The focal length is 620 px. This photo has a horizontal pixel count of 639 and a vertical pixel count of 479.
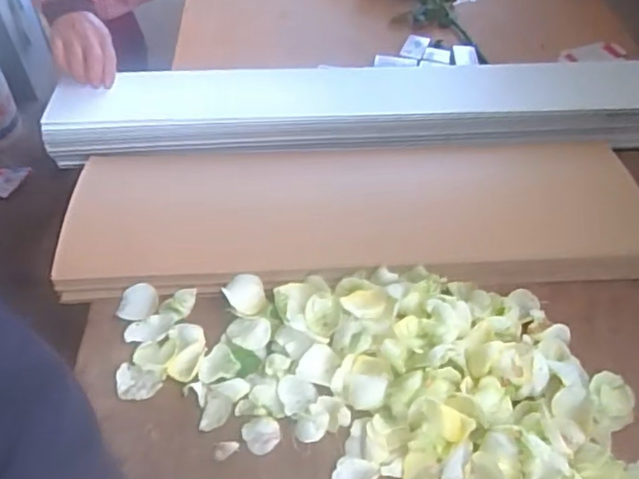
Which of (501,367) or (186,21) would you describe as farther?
(186,21)

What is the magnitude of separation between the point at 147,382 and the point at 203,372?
57mm

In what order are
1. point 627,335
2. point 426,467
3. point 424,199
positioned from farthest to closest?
point 424,199, point 627,335, point 426,467

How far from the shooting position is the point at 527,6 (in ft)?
3.89

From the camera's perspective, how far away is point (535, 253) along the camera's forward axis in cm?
70.2

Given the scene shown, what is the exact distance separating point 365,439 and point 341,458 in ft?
0.09

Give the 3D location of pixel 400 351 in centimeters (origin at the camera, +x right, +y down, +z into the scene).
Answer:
(8.1, 11.2, 62.3)

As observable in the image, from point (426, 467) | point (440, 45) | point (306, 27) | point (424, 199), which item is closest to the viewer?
point (426, 467)

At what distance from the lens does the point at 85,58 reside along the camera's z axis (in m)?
0.84

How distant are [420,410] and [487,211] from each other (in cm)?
27.2

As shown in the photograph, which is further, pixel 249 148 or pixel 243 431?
pixel 249 148

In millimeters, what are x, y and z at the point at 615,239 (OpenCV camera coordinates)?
(342, -1, 710)

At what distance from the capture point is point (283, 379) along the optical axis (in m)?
0.62

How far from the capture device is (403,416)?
1.953 feet

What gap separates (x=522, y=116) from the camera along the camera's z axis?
2.807ft

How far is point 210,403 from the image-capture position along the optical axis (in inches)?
24.04

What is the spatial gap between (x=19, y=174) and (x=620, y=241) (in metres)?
1.62

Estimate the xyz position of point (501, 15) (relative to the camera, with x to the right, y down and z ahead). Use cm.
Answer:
(35.2, -43.5, 118.0)

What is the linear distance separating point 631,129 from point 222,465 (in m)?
0.70

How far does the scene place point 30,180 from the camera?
1.85 m

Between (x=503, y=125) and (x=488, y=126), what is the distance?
0.02 metres

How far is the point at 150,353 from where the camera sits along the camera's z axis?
2.136ft

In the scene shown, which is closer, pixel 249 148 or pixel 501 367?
pixel 501 367
